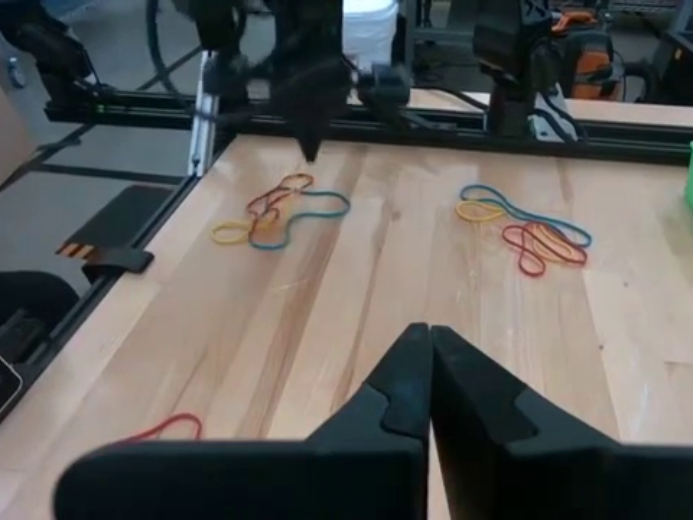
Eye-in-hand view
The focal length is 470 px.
- At what distance from the camera does the spot at x=568, y=83 appear (inches)? Round it. Don't use digits.
- Seventy-two inches
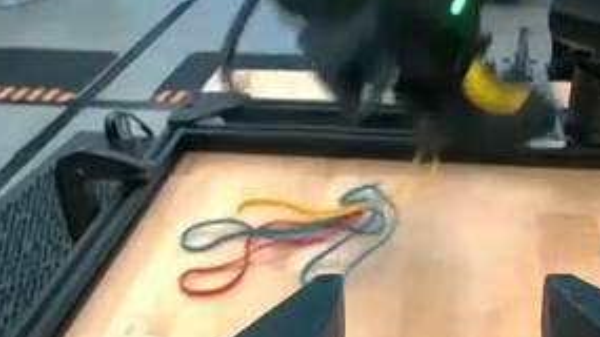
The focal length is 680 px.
- At what distance from the camera does the spot at x=11, y=13 appear (inches)? Round it. Don't use digits.
- One hundred forty-six inches
